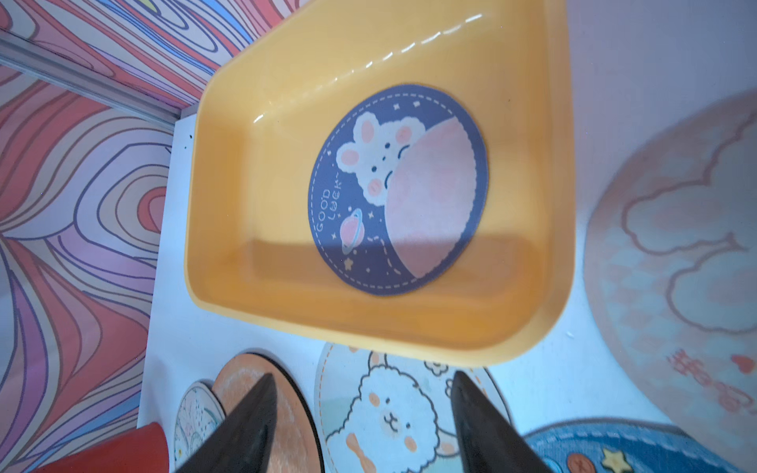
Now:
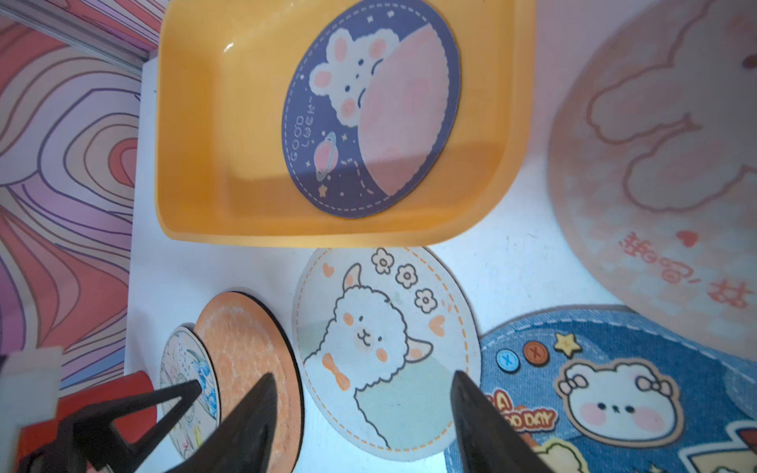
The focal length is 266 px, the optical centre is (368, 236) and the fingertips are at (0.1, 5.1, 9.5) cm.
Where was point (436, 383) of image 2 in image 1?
out of view
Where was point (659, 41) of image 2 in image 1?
[693, 158]
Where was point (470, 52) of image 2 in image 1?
[496, 147]
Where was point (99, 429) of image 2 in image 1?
out of view
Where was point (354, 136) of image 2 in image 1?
[381, 215]
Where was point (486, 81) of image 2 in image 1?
[514, 176]
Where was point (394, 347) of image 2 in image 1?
[424, 438]
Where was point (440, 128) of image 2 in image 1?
[469, 217]
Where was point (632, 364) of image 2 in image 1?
out of view
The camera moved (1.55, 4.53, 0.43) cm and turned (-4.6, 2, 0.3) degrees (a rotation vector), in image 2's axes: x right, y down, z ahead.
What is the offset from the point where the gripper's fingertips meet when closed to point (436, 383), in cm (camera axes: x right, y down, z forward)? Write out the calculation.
In image 1: out of view, so can't triangulate
Depth by eye ~ 19.8 cm
Right of the camera ~ 5.1 cm
Down from the camera ~ 10.2 cm
Offset = (right, down, depth) - fingertips = (5.1, 10.2, 19.8) - (0.1, 5.1, 9.5) = (5.0, 5.1, 10.3) cm
Would closing now pinch that exact spot? no
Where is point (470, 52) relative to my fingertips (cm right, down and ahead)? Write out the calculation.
In image 1: (496, 147)
Lens distortion: small, but non-square pixels can throw off triangulation
Depth by eye ~ 18.6 cm
Right of the camera ~ 7.2 cm
Down from the camera ~ -12.0 cm
Offset = (right, down, depth) - fingertips = (7.2, -12.0, 18.6) - (0.1, 5.1, 9.5) = (7.1, -17.1, 9.1) cm
Would closing now pinch that exact spot? no
